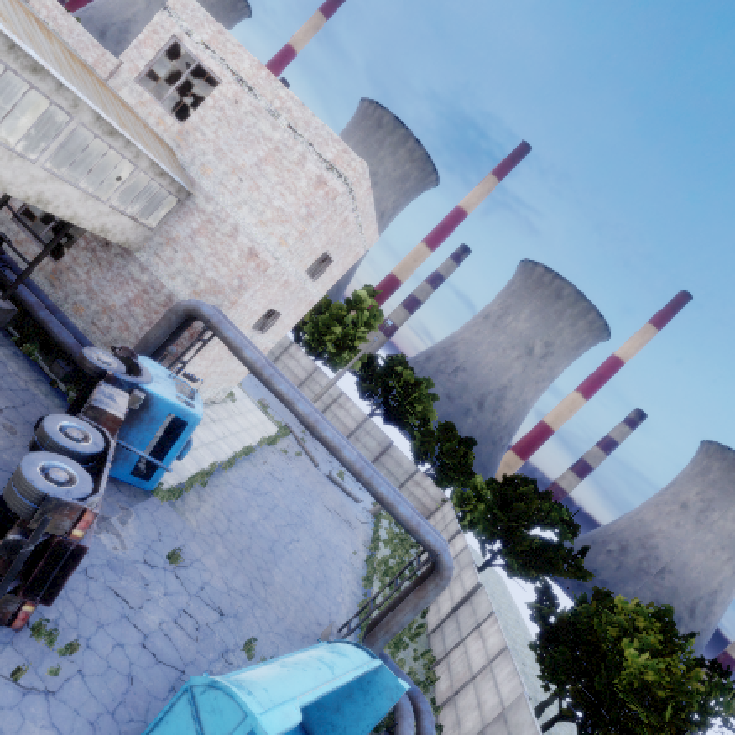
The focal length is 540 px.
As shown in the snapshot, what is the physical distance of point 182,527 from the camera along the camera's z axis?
16294 mm

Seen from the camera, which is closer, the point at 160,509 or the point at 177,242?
the point at 160,509

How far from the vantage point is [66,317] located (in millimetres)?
18260

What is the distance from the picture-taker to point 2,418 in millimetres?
13457

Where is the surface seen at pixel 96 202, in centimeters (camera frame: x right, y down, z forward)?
(-809, -491, 1547)

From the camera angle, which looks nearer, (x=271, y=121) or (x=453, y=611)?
(x=271, y=121)

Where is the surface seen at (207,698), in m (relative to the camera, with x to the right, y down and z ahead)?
(-2.65, 5.43, 8.58)

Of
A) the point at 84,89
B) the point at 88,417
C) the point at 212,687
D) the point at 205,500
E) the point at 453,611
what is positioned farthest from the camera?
the point at 453,611

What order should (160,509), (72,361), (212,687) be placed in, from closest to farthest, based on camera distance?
(212,687) < (160,509) < (72,361)

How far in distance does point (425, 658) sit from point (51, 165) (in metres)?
24.3

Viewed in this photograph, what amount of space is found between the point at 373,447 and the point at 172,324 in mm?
28898

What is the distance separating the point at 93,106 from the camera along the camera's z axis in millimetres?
12491

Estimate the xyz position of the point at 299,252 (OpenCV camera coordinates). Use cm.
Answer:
(-266, -438, 2034)

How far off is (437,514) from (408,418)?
999 cm

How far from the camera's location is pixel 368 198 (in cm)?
2204

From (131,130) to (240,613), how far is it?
46.5ft

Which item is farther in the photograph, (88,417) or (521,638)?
(521,638)

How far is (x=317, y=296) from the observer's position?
28.6 m

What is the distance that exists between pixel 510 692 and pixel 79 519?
1568 centimetres

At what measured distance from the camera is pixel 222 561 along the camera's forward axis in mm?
16662

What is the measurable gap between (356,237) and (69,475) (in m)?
18.6

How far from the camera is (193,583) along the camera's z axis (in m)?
14.6

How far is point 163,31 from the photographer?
758 inches
